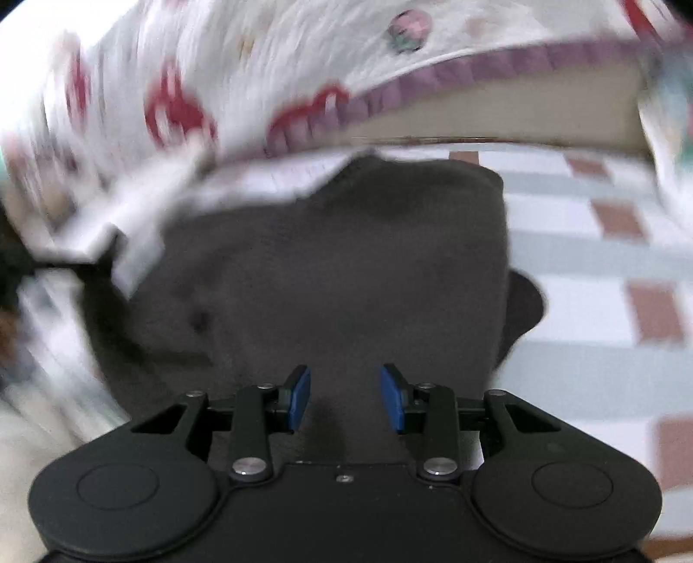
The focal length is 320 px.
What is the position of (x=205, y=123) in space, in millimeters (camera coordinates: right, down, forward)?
(-301, -383, 569)

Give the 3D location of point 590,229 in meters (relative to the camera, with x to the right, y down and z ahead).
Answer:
(0.275, -0.081, 0.279)

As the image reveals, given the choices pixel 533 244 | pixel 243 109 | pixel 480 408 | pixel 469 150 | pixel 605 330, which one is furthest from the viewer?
pixel 243 109

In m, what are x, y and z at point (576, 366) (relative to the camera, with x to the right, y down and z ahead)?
(0.177, 0.049, 0.197)

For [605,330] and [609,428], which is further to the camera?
[605,330]

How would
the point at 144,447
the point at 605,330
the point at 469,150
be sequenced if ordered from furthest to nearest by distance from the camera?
the point at 469,150, the point at 605,330, the point at 144,447

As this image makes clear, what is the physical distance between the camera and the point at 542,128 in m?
0.379

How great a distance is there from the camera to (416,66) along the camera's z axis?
379 mm

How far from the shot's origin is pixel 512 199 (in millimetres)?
343

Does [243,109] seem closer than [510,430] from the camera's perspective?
No

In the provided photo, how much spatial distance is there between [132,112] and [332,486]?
3.010ft

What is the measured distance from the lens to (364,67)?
1.342 feet

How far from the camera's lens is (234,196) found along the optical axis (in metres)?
0.557

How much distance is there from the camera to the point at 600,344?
0.200 meters

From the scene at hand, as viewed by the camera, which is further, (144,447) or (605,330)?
(605,330)

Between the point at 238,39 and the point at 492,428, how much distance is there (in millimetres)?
642

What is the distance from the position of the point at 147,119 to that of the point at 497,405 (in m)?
0.880

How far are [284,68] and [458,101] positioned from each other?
293 mm

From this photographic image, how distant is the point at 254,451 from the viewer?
61 millimetres

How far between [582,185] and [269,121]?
1.764 ft

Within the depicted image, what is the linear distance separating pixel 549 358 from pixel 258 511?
0.237 metres

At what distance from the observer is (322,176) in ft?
1.646

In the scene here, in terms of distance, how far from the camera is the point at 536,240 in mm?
290
